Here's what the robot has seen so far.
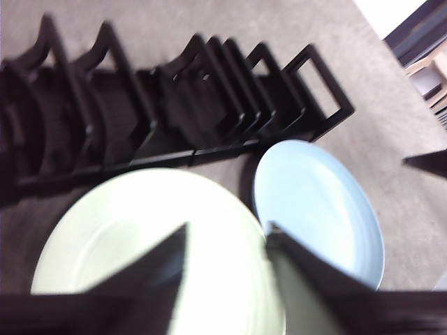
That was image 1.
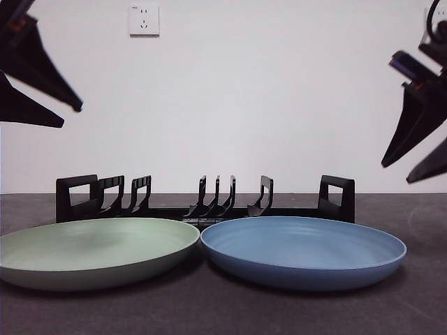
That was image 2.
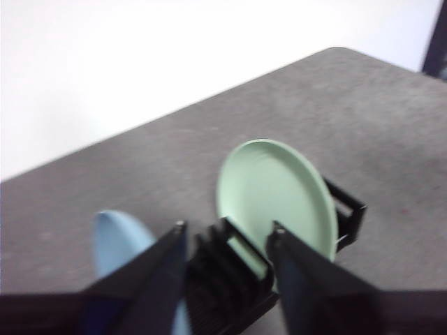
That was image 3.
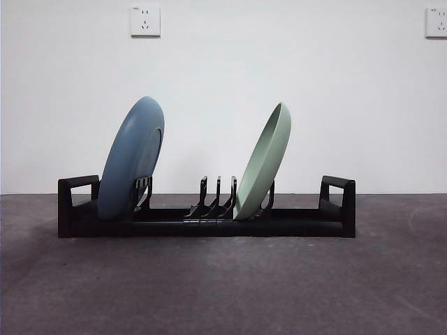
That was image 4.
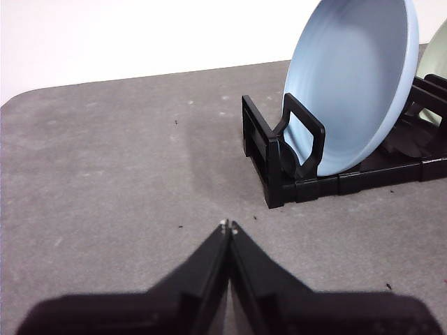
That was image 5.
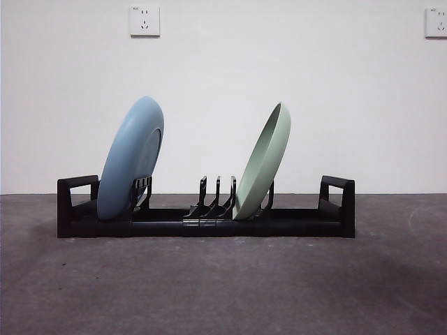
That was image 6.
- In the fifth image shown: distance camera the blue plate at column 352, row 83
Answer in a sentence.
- It's roughly 326 millimeters from the lens.
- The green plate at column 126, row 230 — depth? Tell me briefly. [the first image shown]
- About 262 millimeters from the camera.
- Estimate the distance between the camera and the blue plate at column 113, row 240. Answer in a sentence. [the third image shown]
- It's about 381 millimeters away.
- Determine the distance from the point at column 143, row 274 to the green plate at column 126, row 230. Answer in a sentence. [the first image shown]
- It comes to 186 millimeters.
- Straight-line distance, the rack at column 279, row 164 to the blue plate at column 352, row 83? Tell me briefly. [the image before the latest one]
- Around 118 millimeters.
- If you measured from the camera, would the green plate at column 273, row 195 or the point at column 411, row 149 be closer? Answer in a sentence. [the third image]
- Pretty sure it's the green plate at column 273, row 195.
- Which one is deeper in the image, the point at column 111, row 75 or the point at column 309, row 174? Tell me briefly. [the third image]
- Farther: the point at column 111, row 75
